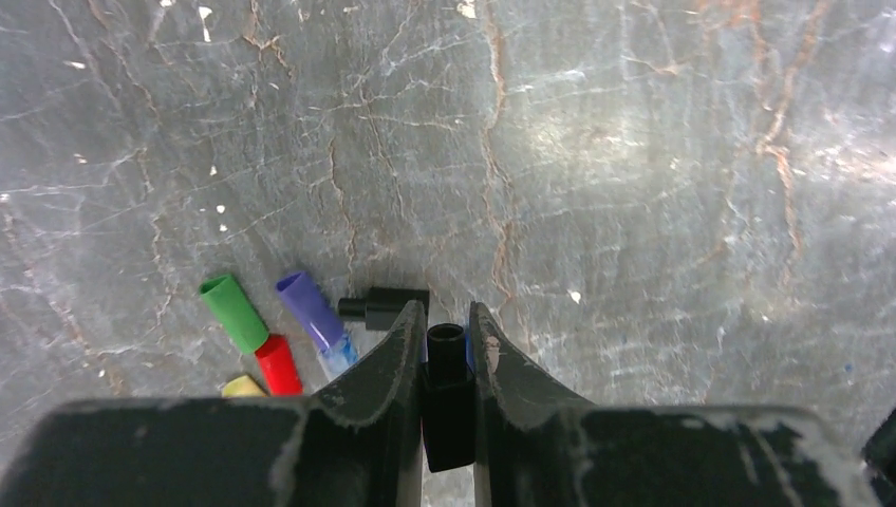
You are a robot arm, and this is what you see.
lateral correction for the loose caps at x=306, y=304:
left: 2 in
